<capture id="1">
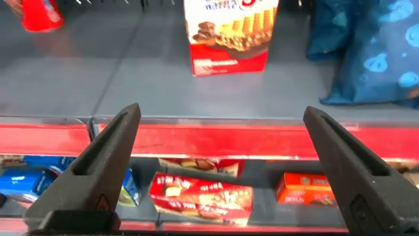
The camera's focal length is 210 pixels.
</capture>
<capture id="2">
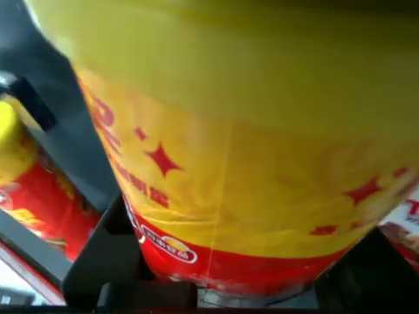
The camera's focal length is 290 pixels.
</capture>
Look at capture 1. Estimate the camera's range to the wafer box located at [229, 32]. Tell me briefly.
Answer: Somewhere near 0.251 m.
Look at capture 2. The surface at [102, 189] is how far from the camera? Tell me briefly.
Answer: Roughly 0.451 m.
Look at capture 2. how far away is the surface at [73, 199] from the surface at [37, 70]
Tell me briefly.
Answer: Just about 0.544 m.
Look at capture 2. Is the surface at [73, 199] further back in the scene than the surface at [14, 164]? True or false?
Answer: true
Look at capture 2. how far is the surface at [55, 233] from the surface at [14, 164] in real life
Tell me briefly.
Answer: Estimated: 0.109 m.
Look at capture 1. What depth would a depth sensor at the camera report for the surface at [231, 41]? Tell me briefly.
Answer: Looks like 0.259 m.
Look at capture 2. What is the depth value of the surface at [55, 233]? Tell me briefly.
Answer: Around 0.325 m.
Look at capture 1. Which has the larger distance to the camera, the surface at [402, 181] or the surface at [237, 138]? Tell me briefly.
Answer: The surface at [237, 138] is deeper.
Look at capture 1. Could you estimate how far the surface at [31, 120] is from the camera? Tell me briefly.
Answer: Approximately 0.248 m.
